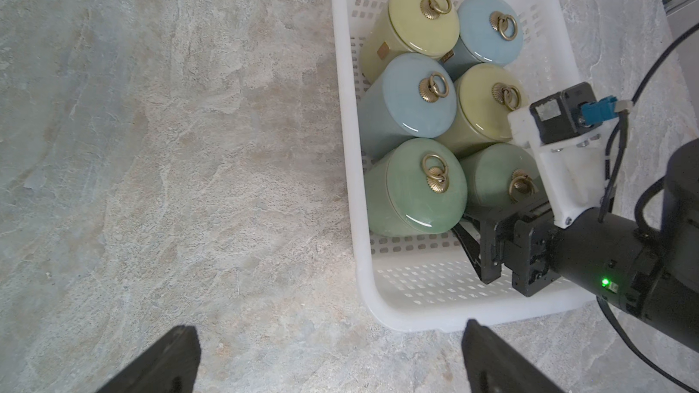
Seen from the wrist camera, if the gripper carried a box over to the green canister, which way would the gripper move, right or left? Right.
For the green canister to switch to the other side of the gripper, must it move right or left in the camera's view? Left.
